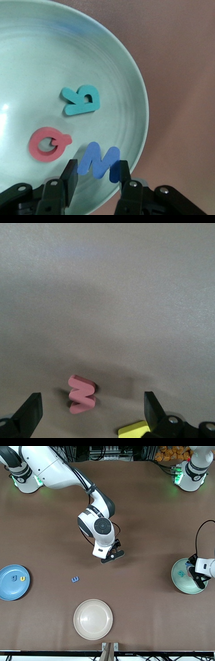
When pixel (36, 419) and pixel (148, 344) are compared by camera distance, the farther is pixel (148, 344).
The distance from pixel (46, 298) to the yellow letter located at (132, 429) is 14.7 cm.
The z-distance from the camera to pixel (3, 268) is 15.3 cm.
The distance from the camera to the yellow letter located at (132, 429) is 16.5 cm.
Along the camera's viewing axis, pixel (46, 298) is 15.5 cm out.
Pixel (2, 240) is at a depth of 14.9 cm.
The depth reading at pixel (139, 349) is 15.9 cm.
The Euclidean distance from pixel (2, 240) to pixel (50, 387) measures 14.1 cm.
